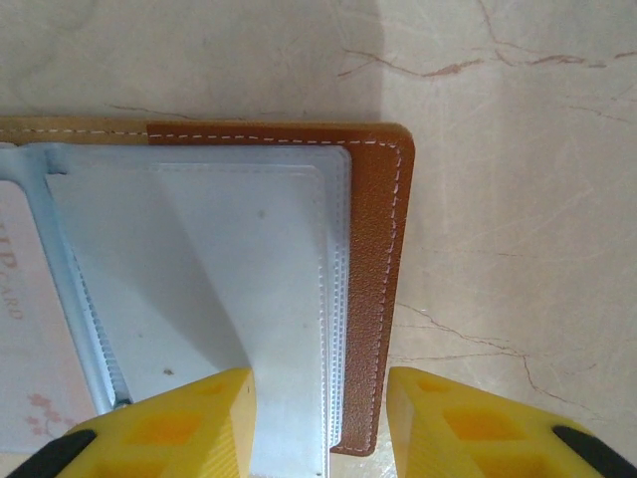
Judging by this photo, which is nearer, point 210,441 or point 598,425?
point 210,441

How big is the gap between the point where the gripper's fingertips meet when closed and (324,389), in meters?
0.013

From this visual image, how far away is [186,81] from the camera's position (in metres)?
0.085

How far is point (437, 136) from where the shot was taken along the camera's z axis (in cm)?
9.1

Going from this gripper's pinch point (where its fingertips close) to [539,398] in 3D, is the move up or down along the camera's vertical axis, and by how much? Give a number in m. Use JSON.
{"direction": "down", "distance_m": 0.018}

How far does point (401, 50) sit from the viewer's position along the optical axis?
8.3 centimetres

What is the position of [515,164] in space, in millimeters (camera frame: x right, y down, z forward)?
(49, -18, 95)

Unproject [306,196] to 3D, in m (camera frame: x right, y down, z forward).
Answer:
(-0.002, -0.009, 0.082)

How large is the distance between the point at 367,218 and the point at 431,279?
32 mm

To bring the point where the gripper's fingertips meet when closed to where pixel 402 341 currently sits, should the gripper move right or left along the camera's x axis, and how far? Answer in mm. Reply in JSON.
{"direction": "right", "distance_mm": 25}

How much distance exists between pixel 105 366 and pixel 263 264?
0.056m

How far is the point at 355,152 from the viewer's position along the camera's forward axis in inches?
3.28

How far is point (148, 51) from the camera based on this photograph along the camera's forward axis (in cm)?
8.3

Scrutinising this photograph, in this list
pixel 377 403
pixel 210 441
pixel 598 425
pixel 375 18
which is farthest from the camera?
pixel 598 425

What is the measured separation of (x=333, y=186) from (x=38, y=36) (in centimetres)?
6.9

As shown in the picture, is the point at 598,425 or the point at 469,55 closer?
the point at 469,55

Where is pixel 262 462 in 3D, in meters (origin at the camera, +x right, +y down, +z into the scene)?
(-0.015, 0.066, 0.115)

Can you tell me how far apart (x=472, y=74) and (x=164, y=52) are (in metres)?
0.067

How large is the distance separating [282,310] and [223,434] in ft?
0.110

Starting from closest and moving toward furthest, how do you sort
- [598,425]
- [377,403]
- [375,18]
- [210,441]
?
[210,441] < [375,18] < [377,403] < [598,425]

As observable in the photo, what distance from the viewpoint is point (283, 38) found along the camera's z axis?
0.082 meters

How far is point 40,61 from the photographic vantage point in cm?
8.3

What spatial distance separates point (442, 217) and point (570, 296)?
0.157ft

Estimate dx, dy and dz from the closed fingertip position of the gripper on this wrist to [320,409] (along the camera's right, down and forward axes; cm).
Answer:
(0.0, 1.2, 1.5)

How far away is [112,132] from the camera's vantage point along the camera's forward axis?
84 mm

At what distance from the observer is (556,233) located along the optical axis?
103 millimetres
